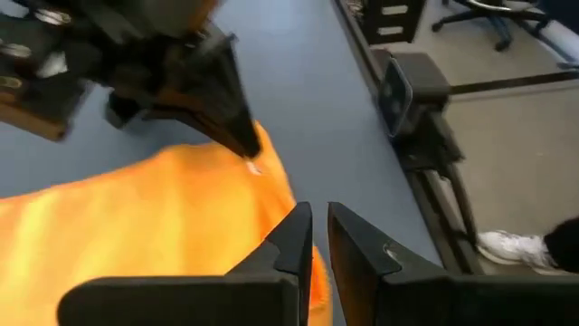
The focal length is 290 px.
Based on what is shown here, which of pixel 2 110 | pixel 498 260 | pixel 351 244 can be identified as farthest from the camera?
pixel 498 260

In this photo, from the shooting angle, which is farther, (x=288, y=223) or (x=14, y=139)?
(x=14, y=139)

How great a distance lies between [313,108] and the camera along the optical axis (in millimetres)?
260

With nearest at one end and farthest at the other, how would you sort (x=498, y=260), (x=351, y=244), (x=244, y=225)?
(x=351, y=244) < (x=244, y=225) < (x=498, y=260)

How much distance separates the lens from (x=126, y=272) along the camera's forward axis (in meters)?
0.172

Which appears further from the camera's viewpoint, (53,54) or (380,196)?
(380,196)

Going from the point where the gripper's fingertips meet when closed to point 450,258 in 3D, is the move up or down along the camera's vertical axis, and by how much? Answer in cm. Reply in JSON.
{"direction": "down", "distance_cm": 3.4}

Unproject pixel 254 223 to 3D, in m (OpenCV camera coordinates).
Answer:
(-0.024, 0.037, 0.190)

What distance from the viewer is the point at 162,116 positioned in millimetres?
196

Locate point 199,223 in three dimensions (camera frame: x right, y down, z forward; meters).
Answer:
(-0.061, 0.038, 0.191)

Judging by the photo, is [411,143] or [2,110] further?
[411,143]

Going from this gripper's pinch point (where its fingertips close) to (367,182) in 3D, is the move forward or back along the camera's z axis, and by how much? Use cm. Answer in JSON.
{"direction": "forward", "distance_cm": 9.5}

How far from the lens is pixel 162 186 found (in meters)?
0.206

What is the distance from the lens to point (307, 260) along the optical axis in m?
0.070

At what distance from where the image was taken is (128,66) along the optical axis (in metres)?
0.166

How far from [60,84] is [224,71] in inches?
3.46

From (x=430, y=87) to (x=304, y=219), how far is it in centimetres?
13.9

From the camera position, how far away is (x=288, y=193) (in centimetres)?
20.2

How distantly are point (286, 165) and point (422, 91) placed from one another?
0.105m

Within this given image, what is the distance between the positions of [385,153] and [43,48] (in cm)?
21.0

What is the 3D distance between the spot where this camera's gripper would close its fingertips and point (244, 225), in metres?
0.092

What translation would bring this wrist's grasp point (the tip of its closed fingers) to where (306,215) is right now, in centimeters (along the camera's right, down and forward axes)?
(-0.6, -0.3, -1.7)

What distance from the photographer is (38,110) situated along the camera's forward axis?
0.454 feet

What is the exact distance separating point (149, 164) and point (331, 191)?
0.445 ft

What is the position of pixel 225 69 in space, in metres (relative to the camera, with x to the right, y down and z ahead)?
(-0.043, -0.063, 0.191)

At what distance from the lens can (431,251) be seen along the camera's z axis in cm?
17.0
